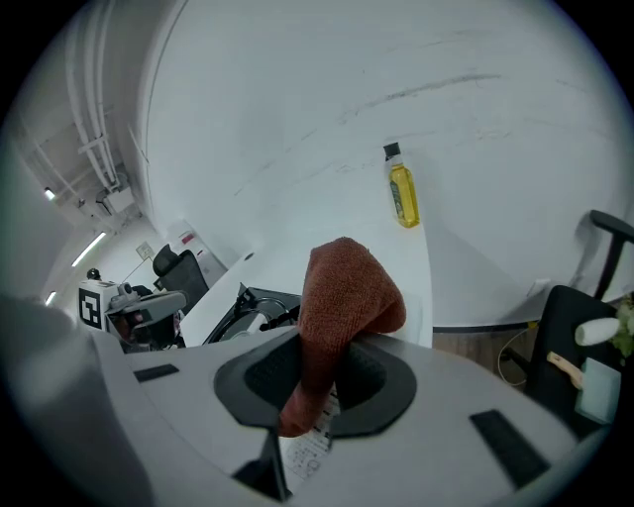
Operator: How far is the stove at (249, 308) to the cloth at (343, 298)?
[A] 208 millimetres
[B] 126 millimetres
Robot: A
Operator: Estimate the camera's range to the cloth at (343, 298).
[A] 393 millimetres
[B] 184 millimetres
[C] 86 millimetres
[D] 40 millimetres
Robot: C
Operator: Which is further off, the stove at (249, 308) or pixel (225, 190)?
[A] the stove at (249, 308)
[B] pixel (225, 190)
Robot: B
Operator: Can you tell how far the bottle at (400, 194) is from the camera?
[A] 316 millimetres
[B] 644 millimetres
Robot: A
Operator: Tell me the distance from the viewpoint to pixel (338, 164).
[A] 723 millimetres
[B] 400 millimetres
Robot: B
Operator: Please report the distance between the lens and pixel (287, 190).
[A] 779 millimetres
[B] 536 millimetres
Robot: B
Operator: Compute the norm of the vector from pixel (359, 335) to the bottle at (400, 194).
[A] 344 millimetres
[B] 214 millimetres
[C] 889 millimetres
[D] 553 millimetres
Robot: A
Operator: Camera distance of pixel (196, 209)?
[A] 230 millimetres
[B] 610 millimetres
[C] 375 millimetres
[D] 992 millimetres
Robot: D
